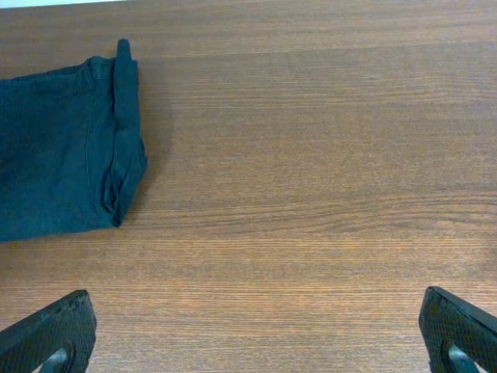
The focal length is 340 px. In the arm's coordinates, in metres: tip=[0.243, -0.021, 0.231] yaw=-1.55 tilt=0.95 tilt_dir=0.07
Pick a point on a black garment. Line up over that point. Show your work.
Black garment: pixel (36, 159)
Going straight down, the gripper lands at: (277, 349)
Error right in the picture ≈ -0.273 m
Error up in the picture ≈ 0.193 m
Picture right, in the arm's axes = (cos(yaw), sin(yaw)) = (cos(-1.55), sin(-1.55)) = (0.021, -1.000)
Picture up, in the arm's axes = (-sin(yaw), cos(yaw)) = (1.000, 0.021)
Move = error right × picture right + error up × picture up = -0.273 × (0.021, -1.000) + 0.193 × (1.000, 0.021) = (0.187, 0.277) m
Target = tip + move = (0.243, -0.021) + (0.187, 0.277) = (0.430, 0.256) m
Length of the move = √(0.187² + 0.277²) = 0.334 m
Lined up already (within 0.02 m)? 0.334 ≥ 0.02, so no
